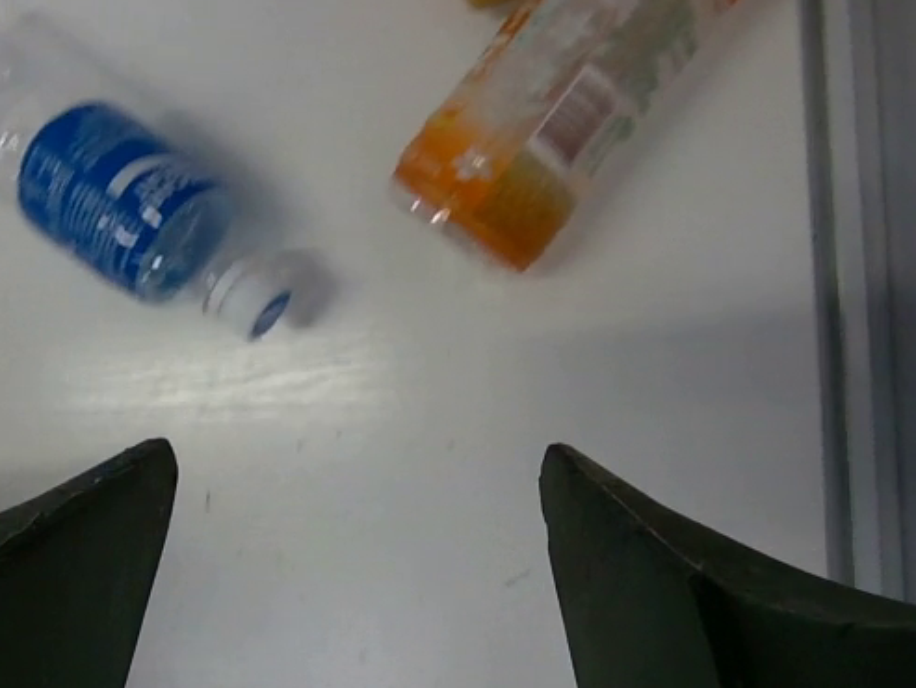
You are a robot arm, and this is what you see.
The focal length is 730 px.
the blue label located at (103,185)_width: 6 cm
estimated depth of the blue label located at (103,185): 28 cm
approx. length of the blue label located at (103,185): 8 cm
